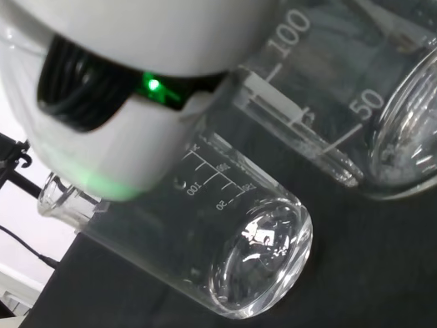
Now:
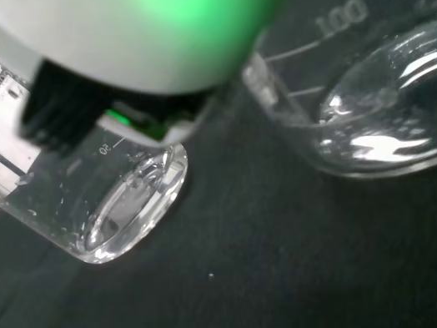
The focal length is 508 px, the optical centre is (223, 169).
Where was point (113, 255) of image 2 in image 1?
[254, 314]
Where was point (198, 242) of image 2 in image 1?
[356, 312]
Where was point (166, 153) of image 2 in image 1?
[287, 210]
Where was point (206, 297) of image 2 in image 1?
out of view
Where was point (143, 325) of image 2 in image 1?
out of view
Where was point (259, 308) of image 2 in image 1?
out of view
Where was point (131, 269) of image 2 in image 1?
out of view
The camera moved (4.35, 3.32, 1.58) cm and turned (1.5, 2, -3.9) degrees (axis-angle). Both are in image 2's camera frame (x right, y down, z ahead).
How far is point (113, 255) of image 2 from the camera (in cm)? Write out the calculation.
In image 1: (254, 314)
Lens distortion: small
Corrected for the turn = (254, 314) rotated by (-1.5, -2, 3.9) degrees = (226, 329)
Parallax in x = 226 − 113 = 113 px
Pixels from centre = 226 − 223 = 3 px
Depth = (focal length × move right − pixels from centre × move ahead) / parallax = (508 × 4.35 − 3 × 1.58) / 113 = (2209.8 − 4.74) / 113 = 2205.06 / 113 = 19.5 cm
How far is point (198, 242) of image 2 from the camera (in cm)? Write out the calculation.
In image 1: (356, 312)
Lens distortion: small
Corrected for the turn = (356, 312) rotated by (-1.5, -2, 3.9) degrees = (328, 333)
Parallax in x = 328 − 198 = 130 px
Pixels from centre = 328 − 223 = 105 px
Depth = (focal length × move right − pixels from centre × move ahead) / parallax = (508 × 4.35 − 105 × 1.58) / 130 = (2209.8 − 165.9) / 130 = 2043.9 / 130 = 15.7 cm
